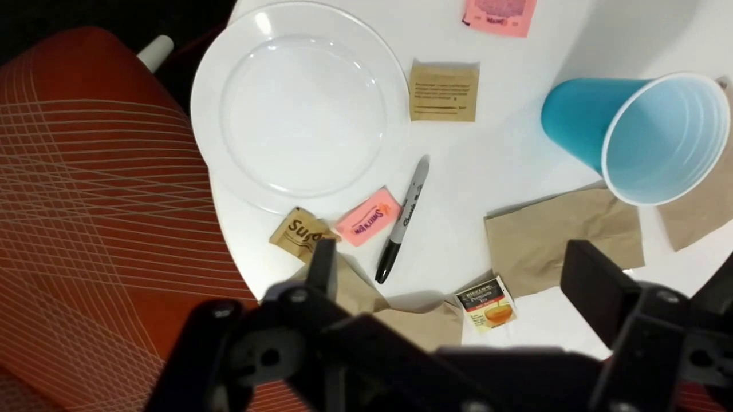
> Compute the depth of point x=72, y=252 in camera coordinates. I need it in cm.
64.3 centimetres
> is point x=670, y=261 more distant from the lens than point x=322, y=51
yep
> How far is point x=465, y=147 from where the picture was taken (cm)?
39.8 centimetres
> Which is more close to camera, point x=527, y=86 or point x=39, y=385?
point x=527, y=86
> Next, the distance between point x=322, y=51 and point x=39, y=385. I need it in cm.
78.5 centimetres
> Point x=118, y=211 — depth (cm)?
63.2 centimetres
